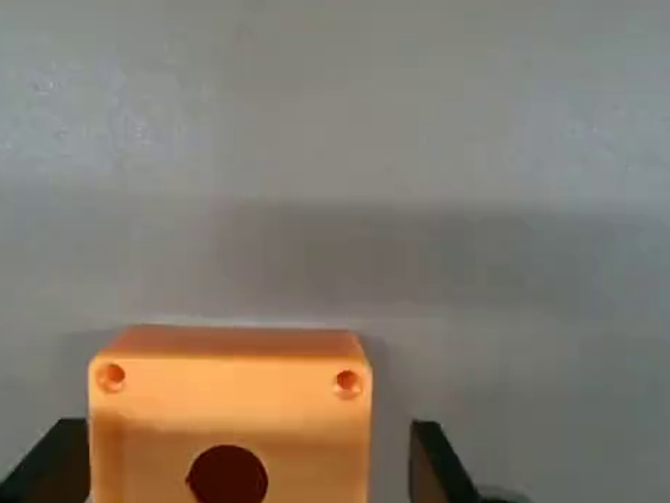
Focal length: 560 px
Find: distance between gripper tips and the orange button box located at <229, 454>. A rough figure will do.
Something like 0.01 m.
